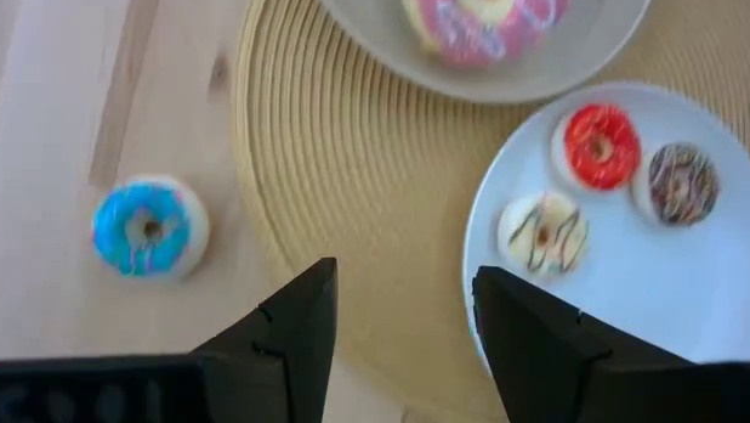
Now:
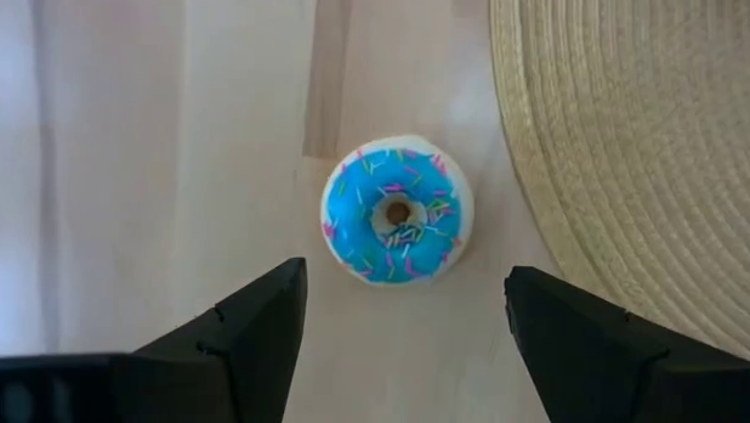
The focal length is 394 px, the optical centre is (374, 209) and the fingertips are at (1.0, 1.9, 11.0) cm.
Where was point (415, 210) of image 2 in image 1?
[159, 226]
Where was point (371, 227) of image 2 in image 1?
[126, 237]
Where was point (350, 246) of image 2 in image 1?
[109, 248]
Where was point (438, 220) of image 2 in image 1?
[172, 234]
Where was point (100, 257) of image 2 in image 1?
out of view
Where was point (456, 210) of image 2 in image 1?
[186, 228]
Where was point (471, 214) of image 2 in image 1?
[206, 233]
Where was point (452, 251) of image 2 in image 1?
[182, 255]
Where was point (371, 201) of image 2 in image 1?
[124, 218]
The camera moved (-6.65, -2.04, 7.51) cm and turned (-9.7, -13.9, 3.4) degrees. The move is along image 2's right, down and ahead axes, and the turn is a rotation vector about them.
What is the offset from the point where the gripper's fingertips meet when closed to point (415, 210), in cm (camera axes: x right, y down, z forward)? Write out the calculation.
Match in image 1: (159, 226)
Lens distortion: small
With the camera's turn undone = (159, 226) rotated by (9.7, 13.9, -3.4) degrees = (269, 169)
Parallax in x = 269 − 415 = -146 px
Pixels from centre = 269 − 374 = -105 px
Depth = (focal length × move right − pixels from centre × move ahead) / parallax = (394 × (-6.65) − (-105) × 7.51) / (-146) = (-2620.1 − (-788.55)) / (-146) = -1831.55 / (-146) = 12.5 cm
Right of the camera = (x − centre x) × depth / focal length = (415 − 374) × 12.5 / 394 = 1.3 cm
Down from the camera = (y − centre y) × depth / focal length = (210 − 209) × 12.5 / 394 = 0.0 cm
Offset = (right, down, depth) − fingertips = (1.3, 0.0, 12.5) − (1.0, 1.9, 11.0) = (0.3, -1.9, 1.5) cm
Would the fingertips close on that exact spot? no
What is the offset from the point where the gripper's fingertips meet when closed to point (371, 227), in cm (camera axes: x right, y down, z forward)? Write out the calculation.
Match in image 1: (126, 237)
Lens distortion: small
With the camera's turn undone = (126, 237) rotated by (9.7, 13.9, -3.4) degrees = (244, 181)
Parallax in x = 244 − 371 = -127 px
Pixels from centre = 244 − 374 = -130 px
Depth = (focal length × move right − pixels from centre × move ahead) / parallax = (394 × (-6.65) − (-130) × 7.51) / (-127) = (-2620.1 − (-976.3)) / (-127) = -1643.8 / (-127) = 12.9 cm
Right of the camera = (x − centre x) × depth / focal length = (371 − 374) × 12.9 / 394 = -0.1 cm
Down from the camera = (y − centre y) × depth / focal length = (227 − 209) × 12.9 / 394 = 0.6 cm
Offset = (right, down, depth) − fingertips = (-0.1, 0.6, 12.9) − (1.0, 1.9, 11.0) = (-1.1, -1.3, 1.9) cm
Would the fingertips close on that exact spot? no
